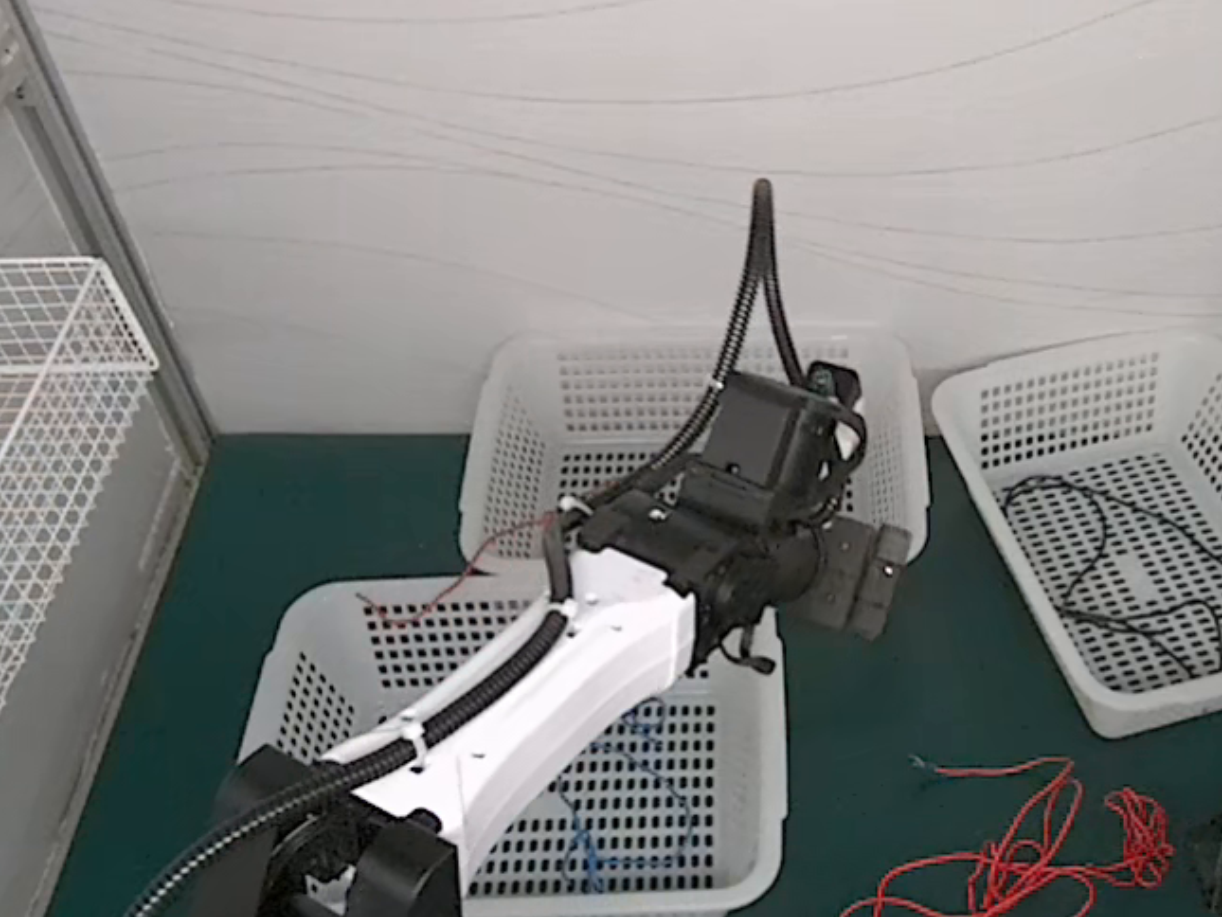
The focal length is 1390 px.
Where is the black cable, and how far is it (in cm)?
(1145, 569), 114.3 cm
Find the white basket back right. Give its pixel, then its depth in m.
(1152, 537), 1.171 m
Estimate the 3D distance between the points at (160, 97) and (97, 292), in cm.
31.6
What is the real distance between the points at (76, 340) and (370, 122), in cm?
36.5
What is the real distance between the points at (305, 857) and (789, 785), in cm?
40.7
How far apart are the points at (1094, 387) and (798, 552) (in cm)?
51.2
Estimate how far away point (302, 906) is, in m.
0.537
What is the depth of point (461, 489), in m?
1.066
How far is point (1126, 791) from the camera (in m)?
0.939
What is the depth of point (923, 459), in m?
1.094
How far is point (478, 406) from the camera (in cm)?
112.3
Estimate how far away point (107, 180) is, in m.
1.064
